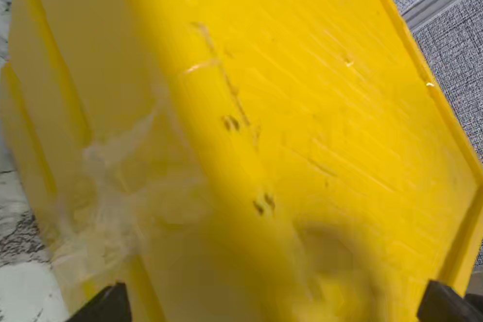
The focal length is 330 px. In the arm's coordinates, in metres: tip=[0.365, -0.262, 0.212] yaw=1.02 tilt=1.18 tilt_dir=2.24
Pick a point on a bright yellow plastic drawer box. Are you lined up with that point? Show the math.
Bright yellow plastic drawer box: pixel (248, 46)
Spot straight below the gripper: (271, 300)
Error right in the image ≈ -0.025 m
Error up in the image ≈ 0.064 m
Image right, in the arm's axes = (cos(yaw), sin(yaw)) = (cos(1.02), sin(1.02)) = (0.523, 0.852)
Image up, in the arm's axes = (-sin(yaw), cos(yaw)) = (-0.852, 0.523)
Move = error right × image right + error up × image up = -0.025 × (0.523, 0.852) + 0.064 × (-0.852, 0.523) = (-0.068, 0.012) m
New position = tip + move = (0.365, -0.262) + (-0.068, 0.012) = (0.297, -0.250) m
Length of the move = √((-0.068)² + 0.012²) = 0.069 m
Lined up (within 0.02 m)? 0.069 ≥ 0.02, so no
